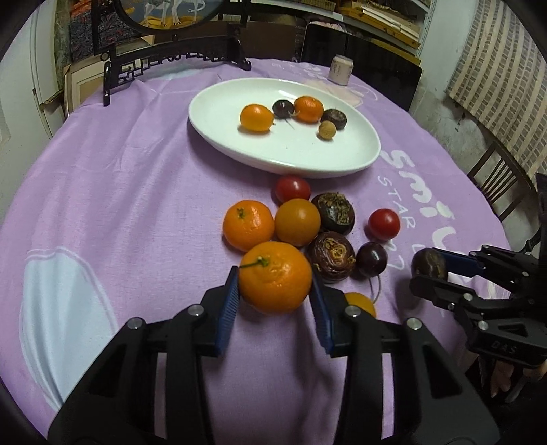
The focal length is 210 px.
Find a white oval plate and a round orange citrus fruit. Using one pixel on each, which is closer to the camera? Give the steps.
White oval plate: at (291, 147), depth ≈ 23.9 cm
Round orange citrus fruit: at (274, 283), depth ≈ 9.5 cm
Comparison: 9.5 < 23.9
Closer: round orange citrus fruit
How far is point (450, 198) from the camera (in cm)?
25.9
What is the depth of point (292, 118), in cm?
28.6
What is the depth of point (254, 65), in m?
0.489
